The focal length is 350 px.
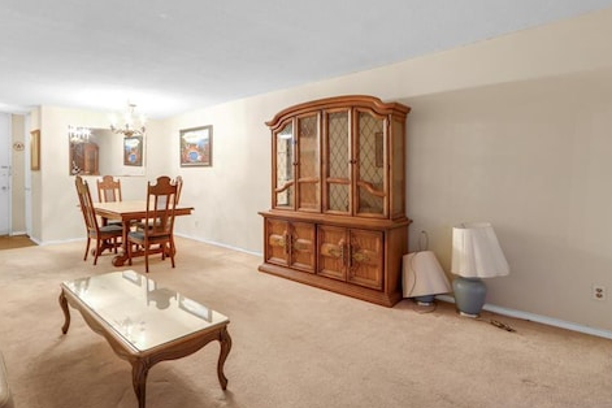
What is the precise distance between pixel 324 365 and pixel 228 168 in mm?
3804

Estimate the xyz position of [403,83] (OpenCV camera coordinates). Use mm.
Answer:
(958, -1216, 3579)

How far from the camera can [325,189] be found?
147 inches

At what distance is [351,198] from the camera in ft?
11.6

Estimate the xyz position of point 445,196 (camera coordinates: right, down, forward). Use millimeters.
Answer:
(1263, -80, 3417)

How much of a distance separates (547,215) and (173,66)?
359 cm

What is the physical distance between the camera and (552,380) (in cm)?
222

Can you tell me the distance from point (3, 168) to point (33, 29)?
16.9 feet

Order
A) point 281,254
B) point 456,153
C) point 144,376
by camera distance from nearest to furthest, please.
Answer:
point 144,376, point 456,153, point 281,254

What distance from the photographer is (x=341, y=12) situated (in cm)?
241

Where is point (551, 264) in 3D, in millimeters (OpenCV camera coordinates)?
(1852, 447, 2950)

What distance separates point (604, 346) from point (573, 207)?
94cm

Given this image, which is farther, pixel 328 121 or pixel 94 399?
pixel 328 121

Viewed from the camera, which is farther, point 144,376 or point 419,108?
point 419,108

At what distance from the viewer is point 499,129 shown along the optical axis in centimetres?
309

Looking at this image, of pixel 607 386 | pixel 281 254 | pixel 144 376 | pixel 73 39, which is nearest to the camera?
pixel 144 376

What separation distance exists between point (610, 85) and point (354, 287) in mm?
2468

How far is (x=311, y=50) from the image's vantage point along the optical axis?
3.13m

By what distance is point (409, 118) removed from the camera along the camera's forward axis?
356 centimetres

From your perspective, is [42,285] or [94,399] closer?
[94,399]

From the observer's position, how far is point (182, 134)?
622cm

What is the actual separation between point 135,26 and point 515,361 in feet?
11.3

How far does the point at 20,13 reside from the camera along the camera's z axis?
2118mm
